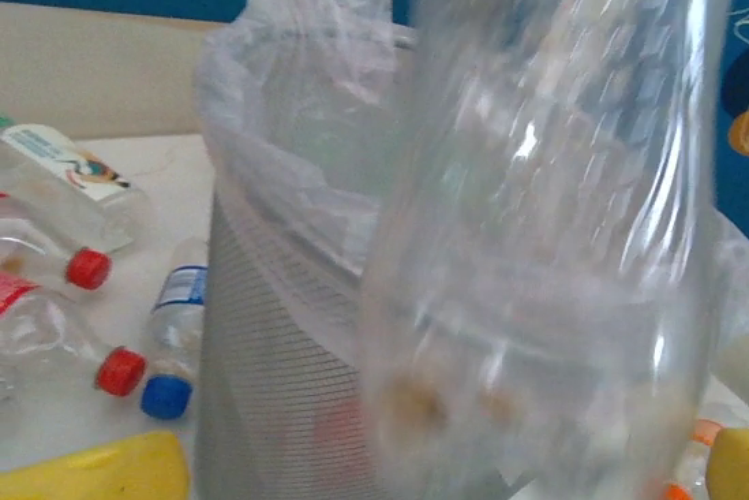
<question>Looking at the red cap near (119, 375), how wide is it?</question>
<answer>1.0 in</answer>
<question>What depth does the camera see the bottle near (173, 328) at?</question>
<answer>15.5 in</answer>
